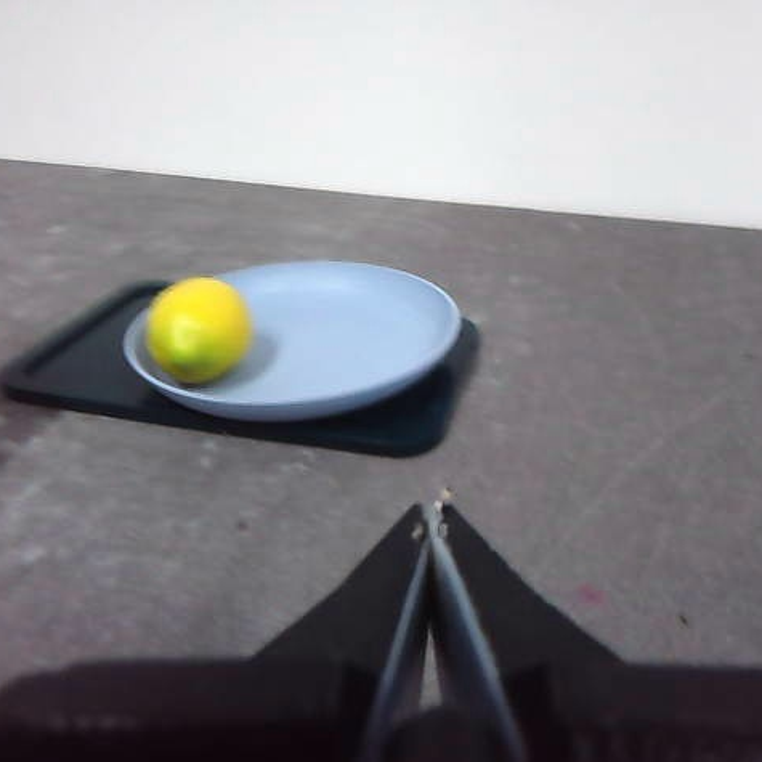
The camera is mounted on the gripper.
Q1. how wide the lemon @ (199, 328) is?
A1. About 5.8 cm.

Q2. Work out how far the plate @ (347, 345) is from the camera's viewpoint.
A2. About 46.3 cm.

